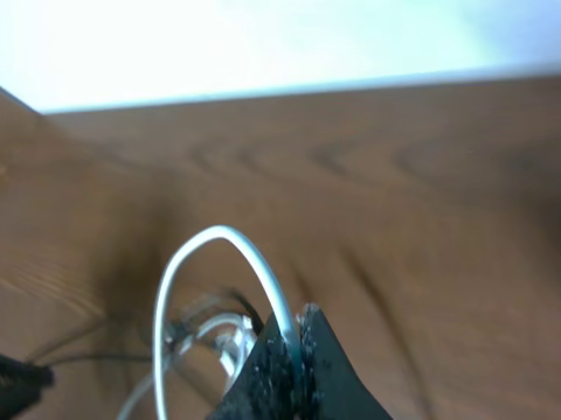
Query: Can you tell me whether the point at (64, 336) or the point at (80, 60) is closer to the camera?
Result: The point at (64, 336)
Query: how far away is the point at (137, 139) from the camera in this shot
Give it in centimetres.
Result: 62.2 centimeters
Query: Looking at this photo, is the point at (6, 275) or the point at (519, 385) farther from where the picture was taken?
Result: The point at (6, 275)
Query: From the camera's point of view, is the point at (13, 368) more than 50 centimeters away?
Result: No
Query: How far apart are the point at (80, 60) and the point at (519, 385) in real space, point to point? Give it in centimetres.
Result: 69.2 centimeters
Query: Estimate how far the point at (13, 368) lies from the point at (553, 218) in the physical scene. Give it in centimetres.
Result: 49.1 centimeters
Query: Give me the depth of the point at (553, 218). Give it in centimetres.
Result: 31.1 centimeters
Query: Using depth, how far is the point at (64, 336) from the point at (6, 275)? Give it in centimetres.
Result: 20.6 centimeters
